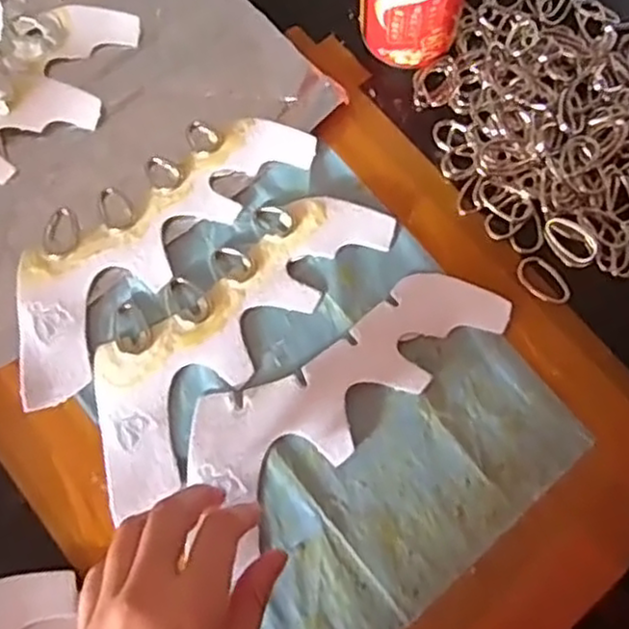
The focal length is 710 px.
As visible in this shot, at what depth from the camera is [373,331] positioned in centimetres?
41.2

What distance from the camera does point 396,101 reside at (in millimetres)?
447

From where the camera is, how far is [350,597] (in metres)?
0.39

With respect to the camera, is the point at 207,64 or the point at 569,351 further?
the point at 207,64

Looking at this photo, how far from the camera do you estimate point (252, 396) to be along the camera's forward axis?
0.41 m

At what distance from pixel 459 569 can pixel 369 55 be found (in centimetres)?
31.2

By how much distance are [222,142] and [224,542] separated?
0.23 m

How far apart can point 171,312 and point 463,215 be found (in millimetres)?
183

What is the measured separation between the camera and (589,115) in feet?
1.39

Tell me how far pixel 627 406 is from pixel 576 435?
3.3 centimetres

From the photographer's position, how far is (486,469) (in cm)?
39.8

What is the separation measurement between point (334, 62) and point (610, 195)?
0.19 meters

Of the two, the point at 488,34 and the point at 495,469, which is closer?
the point at 495,469

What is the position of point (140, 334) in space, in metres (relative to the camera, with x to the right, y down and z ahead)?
(-0.100, 0.010, 0.421)

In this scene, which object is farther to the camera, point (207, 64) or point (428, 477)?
point (207, 64)

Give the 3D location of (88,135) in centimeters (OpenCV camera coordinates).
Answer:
(-14.4, -11.4, 45.0)

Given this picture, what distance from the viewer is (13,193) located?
17.61 inches

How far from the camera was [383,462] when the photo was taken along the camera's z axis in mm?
402

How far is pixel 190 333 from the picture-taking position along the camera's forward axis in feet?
1.37

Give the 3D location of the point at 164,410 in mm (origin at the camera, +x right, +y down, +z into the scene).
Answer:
(-83, 52, 412)

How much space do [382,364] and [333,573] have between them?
0.362 feet
